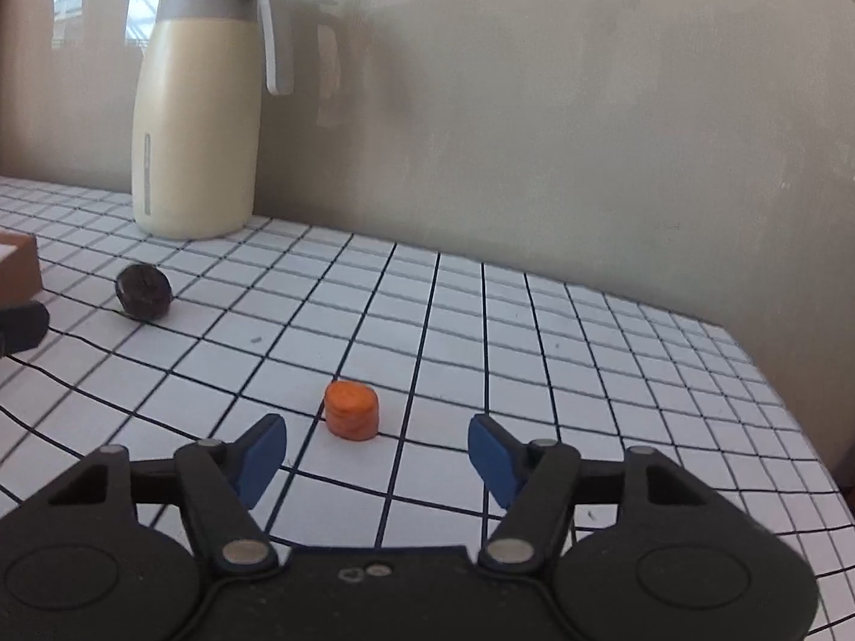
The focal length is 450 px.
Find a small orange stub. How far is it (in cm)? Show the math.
Position in the image: (352, 409)
Endpoints: (351, 381), (351, 439)
Apparent size = 439 - 381 = 58 px
Real size: about 3.0 cm
Depth = focal length * real size / apparent size = 450 * 3.0 / 58 = 23.3 cm
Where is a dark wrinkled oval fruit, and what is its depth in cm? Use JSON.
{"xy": [143, 292], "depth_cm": 27.7}
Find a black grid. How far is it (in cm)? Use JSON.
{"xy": [277, 308], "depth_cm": 33.2}
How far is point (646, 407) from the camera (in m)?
0.292
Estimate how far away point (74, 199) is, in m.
0.478
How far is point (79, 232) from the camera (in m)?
0.397
